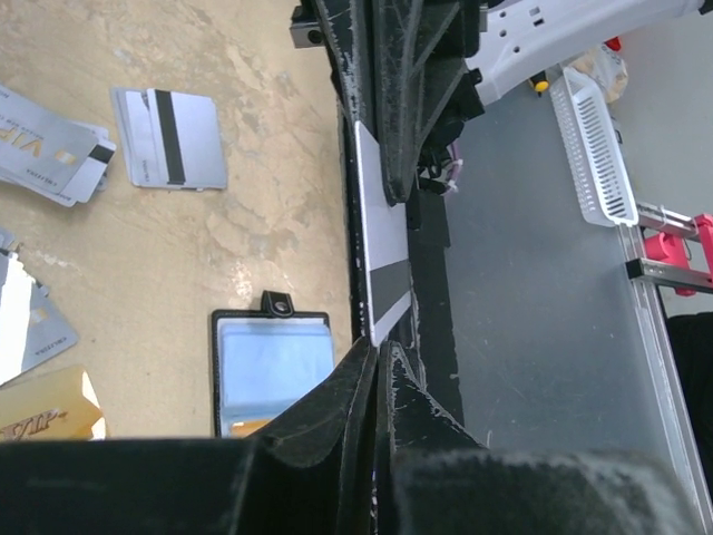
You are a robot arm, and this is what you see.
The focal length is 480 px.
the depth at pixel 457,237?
55.6 cm

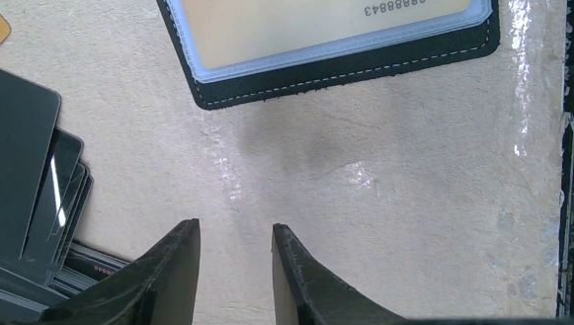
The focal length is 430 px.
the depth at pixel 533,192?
16.1 cm

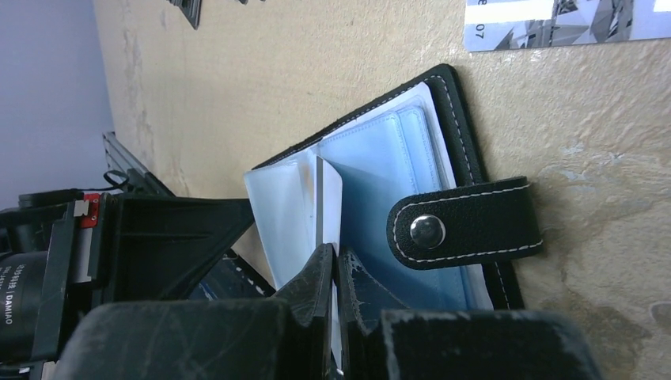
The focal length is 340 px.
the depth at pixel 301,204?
18.8 cm

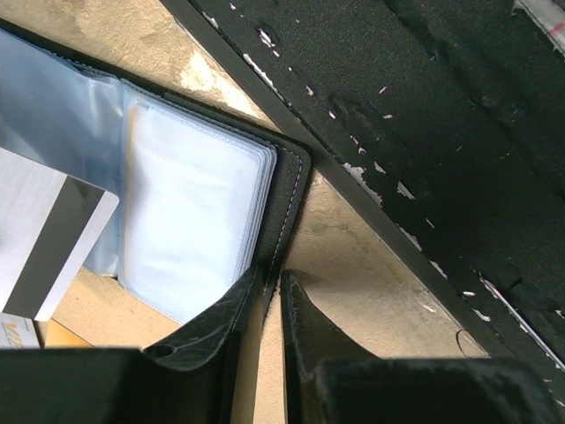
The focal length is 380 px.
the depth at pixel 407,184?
11.3 cm

